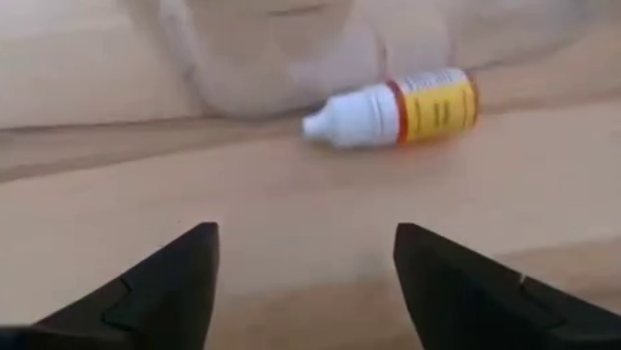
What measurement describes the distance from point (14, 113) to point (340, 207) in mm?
107

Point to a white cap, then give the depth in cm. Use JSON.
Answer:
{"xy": [394, 113], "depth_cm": 12.0}

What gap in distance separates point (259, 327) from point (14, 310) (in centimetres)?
6.8

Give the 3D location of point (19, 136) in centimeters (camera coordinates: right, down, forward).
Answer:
(-9.1, -1.2, 12.7)

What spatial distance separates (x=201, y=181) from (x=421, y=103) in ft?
0.22

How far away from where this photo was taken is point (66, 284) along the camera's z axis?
11.6cm

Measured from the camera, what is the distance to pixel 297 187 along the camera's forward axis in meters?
0.13

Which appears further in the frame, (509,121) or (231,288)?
(509,121)

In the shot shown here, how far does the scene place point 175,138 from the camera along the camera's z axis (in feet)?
0.43

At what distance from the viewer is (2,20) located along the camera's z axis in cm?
13.8

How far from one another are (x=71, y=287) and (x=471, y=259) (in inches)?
4.05

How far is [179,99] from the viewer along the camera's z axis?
0.14 metres

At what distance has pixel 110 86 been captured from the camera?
0.14m

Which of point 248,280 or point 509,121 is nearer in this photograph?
point 248,280

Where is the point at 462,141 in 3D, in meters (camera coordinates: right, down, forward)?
(0.047, -0.010, 0.140)

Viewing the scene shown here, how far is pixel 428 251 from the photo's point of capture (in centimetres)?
9.1

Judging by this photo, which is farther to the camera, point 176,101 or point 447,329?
point 176,101

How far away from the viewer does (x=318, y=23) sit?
0.486ft
